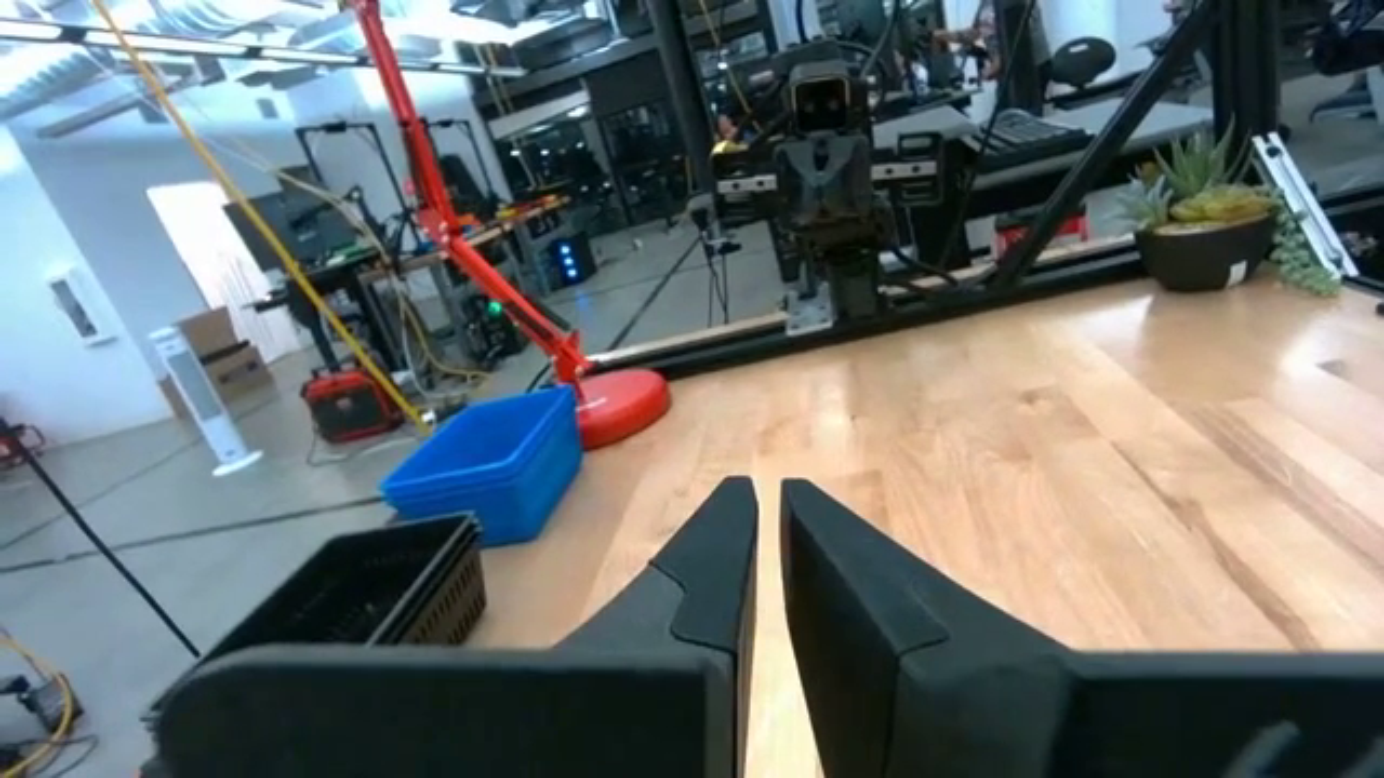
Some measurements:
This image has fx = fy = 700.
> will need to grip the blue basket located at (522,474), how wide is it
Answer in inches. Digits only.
6.3
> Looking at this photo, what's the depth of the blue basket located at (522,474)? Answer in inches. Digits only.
20.0
